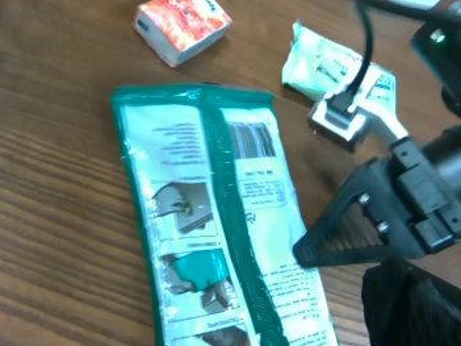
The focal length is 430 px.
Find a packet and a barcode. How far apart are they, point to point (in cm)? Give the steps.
Packet: at (238, 299), depth ≈ 28.0 cm
Barcode: at (248, 133), depth ≈ 33.7 cm
Difference in the image plane ≈ 10.9 cm
Depth difference = 33.7 - 28.0 = 5.7 cm
Distance = sqrt(difference in the image plane^2 + depth difference^2) = sqrt(10.9^2 + 5.7^2) = 12.3 cm
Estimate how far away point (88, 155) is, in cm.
29.6
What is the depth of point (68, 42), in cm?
33.5
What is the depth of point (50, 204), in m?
0.271
